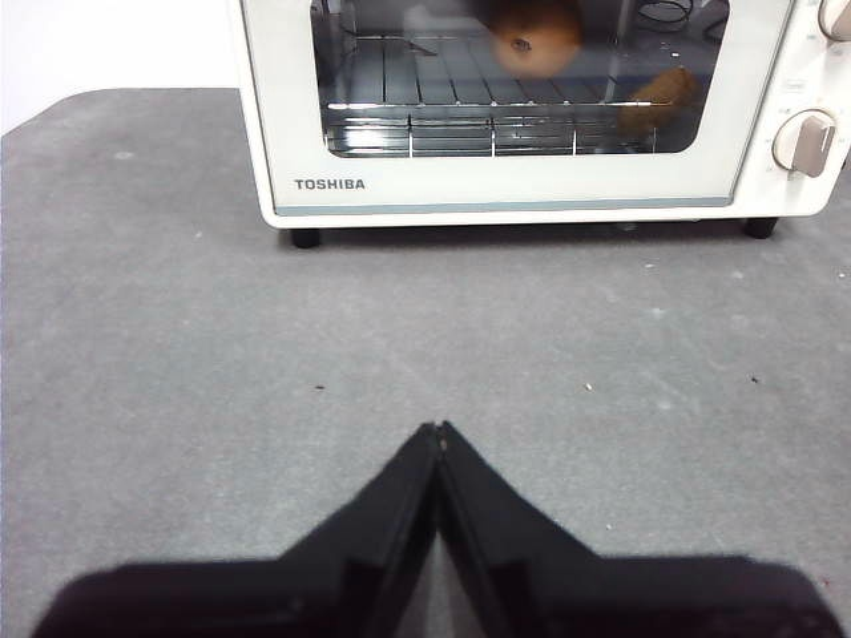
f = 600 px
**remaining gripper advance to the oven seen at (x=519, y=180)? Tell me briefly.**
28.1 centimeters forward.

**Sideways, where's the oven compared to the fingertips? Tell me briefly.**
5.1 centimeters right, more or less.

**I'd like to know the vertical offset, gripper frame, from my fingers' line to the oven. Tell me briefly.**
2.1 centimeters up.

